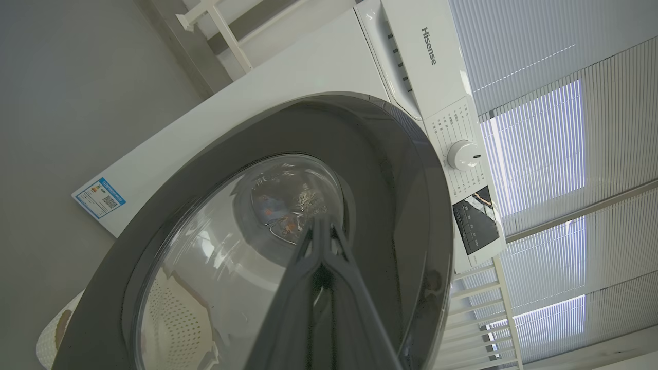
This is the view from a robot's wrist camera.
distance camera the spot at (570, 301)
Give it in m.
1.55 m
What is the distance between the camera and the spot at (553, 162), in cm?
126 cm
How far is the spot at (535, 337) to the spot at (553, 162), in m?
1.30 m
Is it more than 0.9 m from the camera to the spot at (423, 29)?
Nope
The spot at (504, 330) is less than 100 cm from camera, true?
Nope
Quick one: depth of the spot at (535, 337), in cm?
166 cm
